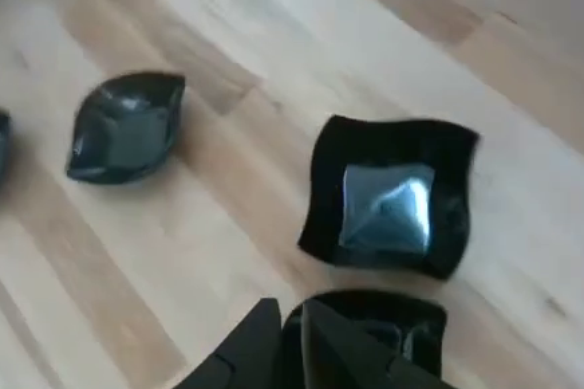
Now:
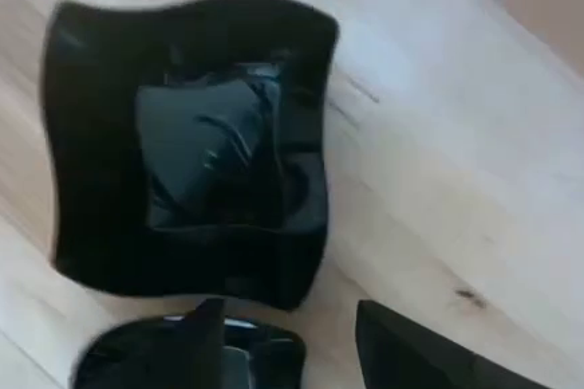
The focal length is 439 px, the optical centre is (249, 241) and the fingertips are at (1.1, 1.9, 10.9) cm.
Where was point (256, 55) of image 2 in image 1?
[419, 151]
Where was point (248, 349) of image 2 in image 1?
[394, 321]
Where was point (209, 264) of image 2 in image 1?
[386, 256]
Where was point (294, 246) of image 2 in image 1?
[445, 251]
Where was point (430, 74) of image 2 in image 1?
[518, 172]
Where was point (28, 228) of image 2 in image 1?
[255, 237]
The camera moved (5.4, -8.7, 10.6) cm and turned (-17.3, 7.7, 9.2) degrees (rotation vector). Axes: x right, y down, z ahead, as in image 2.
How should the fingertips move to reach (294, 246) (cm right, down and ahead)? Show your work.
In image 1: (445, 251)
Lens distortion: small
With the camera's turn undone = (445, 251) rotated by (17.3, -7.7, -9.2) degrees = (374, 91)
Parallax in y = 91 - 246 = -155 px
Pixels from centre = 91 - 241 = -150 px
Depth = (focal length * move down - pixels from centre * move ahead) / parallax = (439 * (-8.7) - (-150) * 10.6) / (-155) = (-3819.3 - (-1590)) / (-155) = -2229.3 / (-155) = 14.4 cm
Right of the camera = (x - centre x) * depth / focal length = (294 - 249) * 14.4 / 439 = 1.5 cm
Down from the camera = (y - centre y) * depth / focal length = (246 - 241) * 14.4 / 439 = 0.2 cm
Offset = (right, down, depth) - fingertips = (1.5, 0.2, 14.4) - (1.1, 1.9, 10.9) = (0.4, -1.7, 3.5) cm
Would the fingertips close on that exact spot? no
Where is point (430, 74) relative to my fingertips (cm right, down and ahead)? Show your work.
In image 1: (518, 172)
Lens distortion: small
With the camera's turn undone = (518, 172) rotated by (17.3, -7.7, -9.2) degrees = (441, -5)
Parallax in y = -5 - 74 = -79 px
Pixels from centre = -5 - 241 = -246 px
Depth = (focal length * move down - pixels from centre * move ahead) / parallax = (439 * (-8.7) - (-246) * 10.6) / (-79) = (-3819.3 - (-2607.6)) / (-79) = -1211.7 / (-79) = 15.3 cm
Right of the camera = (x - centre x) * depth / focal length = (430 - 249) * 15.3 / 439 = 6.3 cm
Down from the camera = (y - centre y) * depth / focal length = (74 - 241) * 15.3 / 439 = -5.8 cm
Offset = (right, down, depth) - fingertips = (6.3, -5.8, 15.3) - (1.1, 1.9, 10.9) = (5.2, -7.7, 4.4) cm
Would the fingertips close on that exact spot? no
